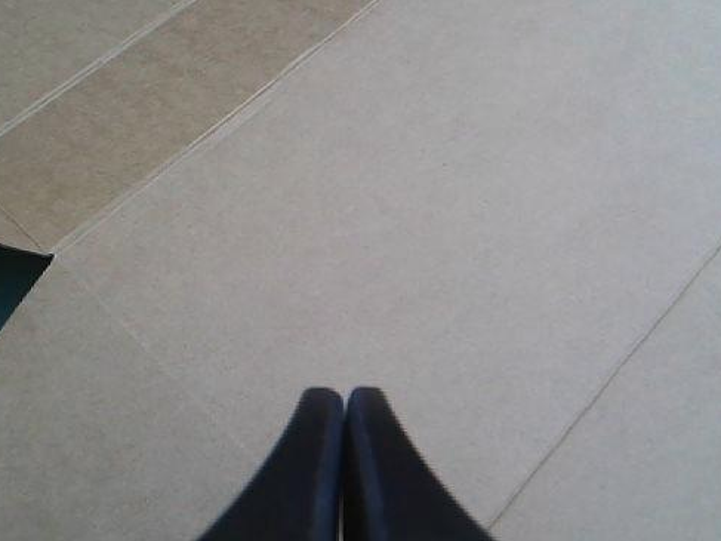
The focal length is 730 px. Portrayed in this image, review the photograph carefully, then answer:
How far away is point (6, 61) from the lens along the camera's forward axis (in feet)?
1.192

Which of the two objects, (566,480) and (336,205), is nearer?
(566,480)

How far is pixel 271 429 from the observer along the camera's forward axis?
25.2cm

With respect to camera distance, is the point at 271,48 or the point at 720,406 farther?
the point at 271,48

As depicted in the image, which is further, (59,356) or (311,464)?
(59,356)

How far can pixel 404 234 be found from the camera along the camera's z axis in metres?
0.289

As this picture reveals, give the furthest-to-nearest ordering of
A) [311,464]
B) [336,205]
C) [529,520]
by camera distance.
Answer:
[336,205] > [529,520] > [311,464]

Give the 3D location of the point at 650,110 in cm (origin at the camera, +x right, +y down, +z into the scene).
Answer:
(12.1, -6.7, 31.1)

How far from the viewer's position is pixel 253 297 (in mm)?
279

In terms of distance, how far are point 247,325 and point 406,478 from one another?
0.620ft

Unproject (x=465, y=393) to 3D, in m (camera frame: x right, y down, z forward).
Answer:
(0.036, 0.042, 0.253)

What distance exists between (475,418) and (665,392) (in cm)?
6.2

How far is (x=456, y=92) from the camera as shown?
32.6 centimetres

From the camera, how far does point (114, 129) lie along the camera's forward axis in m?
0.332

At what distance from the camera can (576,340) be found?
260 mm

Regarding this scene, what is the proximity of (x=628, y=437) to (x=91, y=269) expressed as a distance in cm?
20.8

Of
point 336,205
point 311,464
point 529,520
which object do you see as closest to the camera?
point 311,464

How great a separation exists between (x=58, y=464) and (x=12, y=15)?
0.835 ft

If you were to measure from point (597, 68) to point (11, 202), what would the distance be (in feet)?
0.864

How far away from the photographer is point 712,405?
244mm

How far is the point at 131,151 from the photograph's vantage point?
0.324 meters

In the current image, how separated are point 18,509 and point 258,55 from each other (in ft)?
0.727

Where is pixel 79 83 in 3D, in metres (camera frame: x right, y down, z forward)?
(-0.137, -0.091, 0.350)
